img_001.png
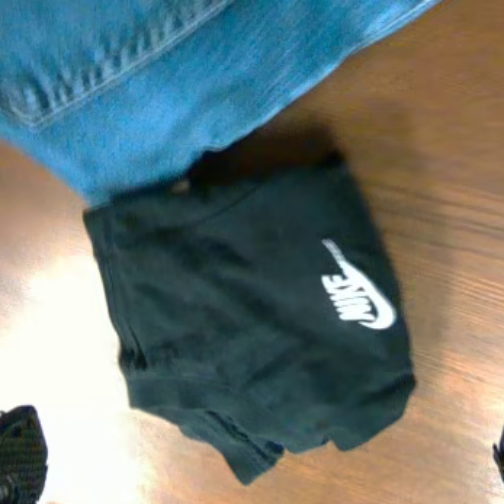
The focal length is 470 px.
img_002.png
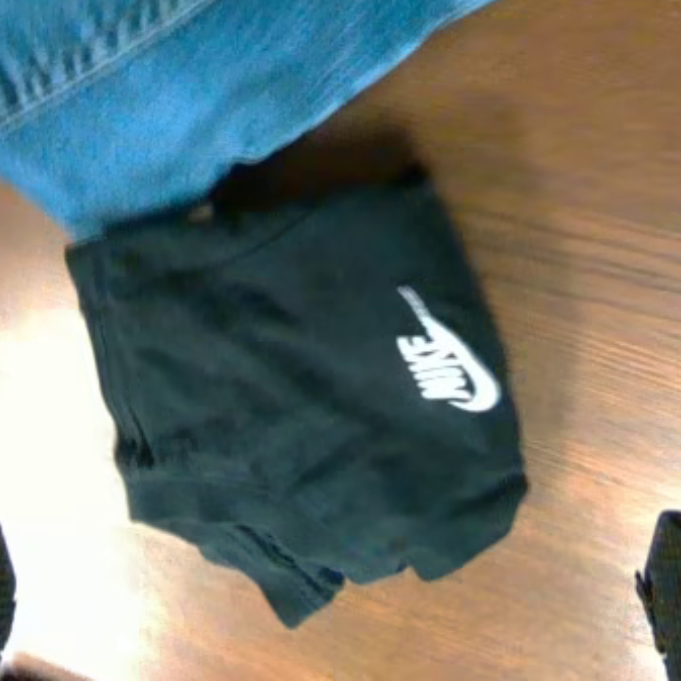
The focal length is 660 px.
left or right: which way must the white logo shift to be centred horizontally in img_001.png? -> Left.
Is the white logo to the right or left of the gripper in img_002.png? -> Right.
